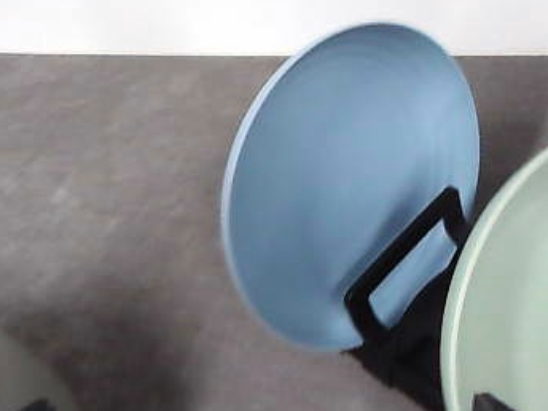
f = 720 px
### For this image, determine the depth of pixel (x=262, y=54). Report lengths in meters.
0.75 m

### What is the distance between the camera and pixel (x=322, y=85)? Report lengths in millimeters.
427 mm

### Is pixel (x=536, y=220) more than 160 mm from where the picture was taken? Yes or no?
Yes

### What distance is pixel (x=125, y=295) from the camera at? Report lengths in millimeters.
586 mm

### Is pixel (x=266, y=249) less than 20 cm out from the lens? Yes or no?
No

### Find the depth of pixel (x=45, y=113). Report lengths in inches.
31 in

